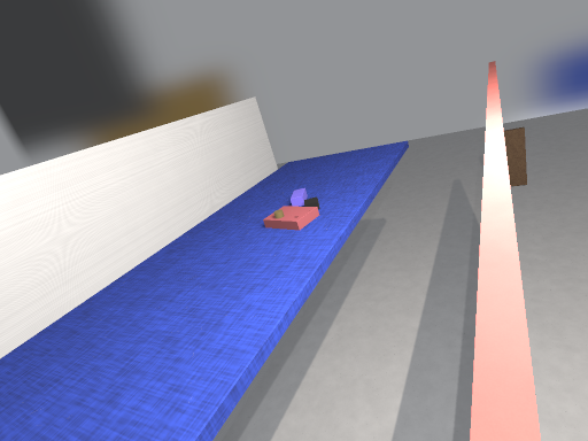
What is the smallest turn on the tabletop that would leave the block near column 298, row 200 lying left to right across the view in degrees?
82
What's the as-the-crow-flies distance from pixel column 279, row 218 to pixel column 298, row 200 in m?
0.147
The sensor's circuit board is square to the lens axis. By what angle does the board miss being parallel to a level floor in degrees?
70
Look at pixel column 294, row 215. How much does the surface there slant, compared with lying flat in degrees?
1
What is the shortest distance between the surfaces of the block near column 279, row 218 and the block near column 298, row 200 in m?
0.044
